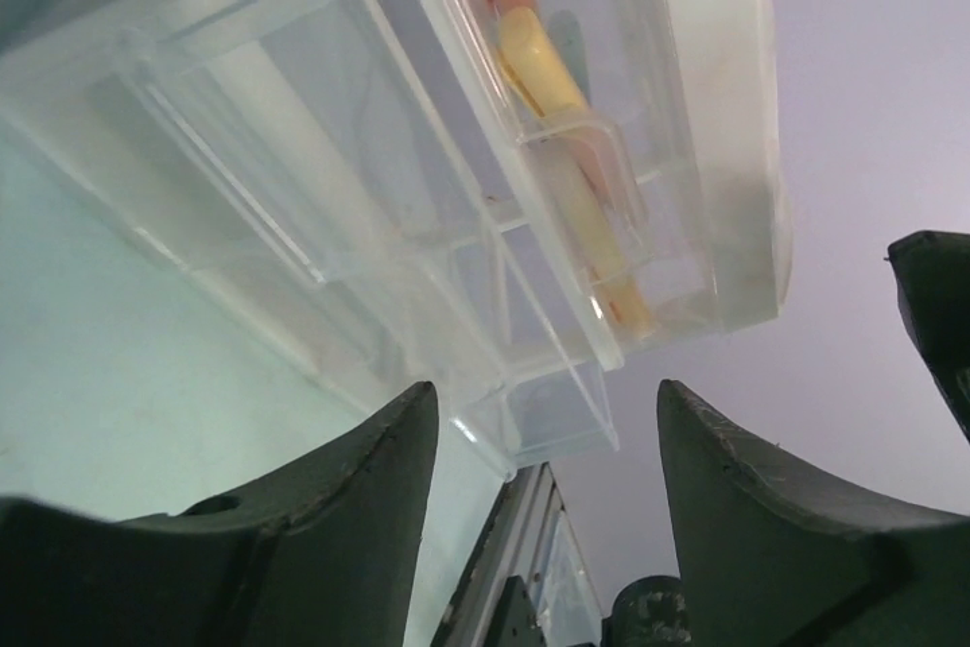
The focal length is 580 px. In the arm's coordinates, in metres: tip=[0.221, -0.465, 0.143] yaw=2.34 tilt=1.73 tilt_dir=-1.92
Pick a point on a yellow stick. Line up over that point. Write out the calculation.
Yellow stick: pixel (578, 150)
Where the gripper would land: (119, 531)
Error right in the image ≈ -0.044 m, ignoring height (the point only appears right of the landing spot because of the viewpoint)
Error up in the image ≈ 0.098 m
Image right, in the arm's axes = (cos(yaw), sin(yaw)) = (cos(2.34), sin(2.34)) = (-0.696, 0.718)
Image up, in the arm's axes = (-sin(yaw), cos(yaw)) = (-0.718, -0.696)
Move = error right · image right + error up · image up = -0.044 · (-0.696, 0.718) + 0.098 · (-0.718, -0.696) = (-0.040, -0.100) m
Goal = tip + move = (0.221, -0.465) + (-0.040, -0.100) = (0.181, -0.565) m
Length of the move = √((-0.040)² + (-0.100)²) = 0.108 m
Lined up before moving (within 0.02 m)? 0.108 ≥ 0.02, so no
